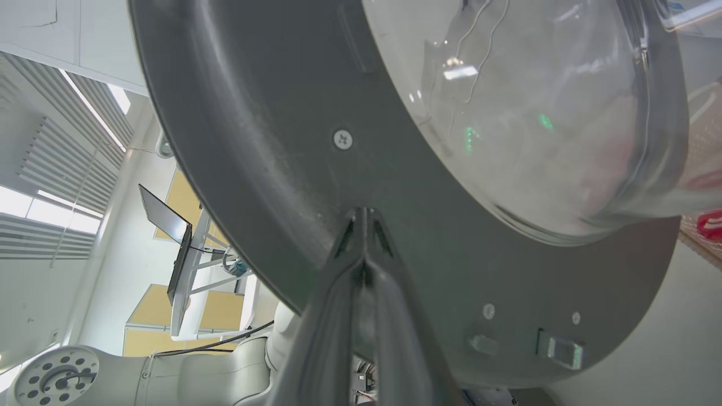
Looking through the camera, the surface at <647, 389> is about 39.5 cm away.
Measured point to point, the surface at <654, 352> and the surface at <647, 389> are 5.7 cm apart.
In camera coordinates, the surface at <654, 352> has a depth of 40.5 cm.
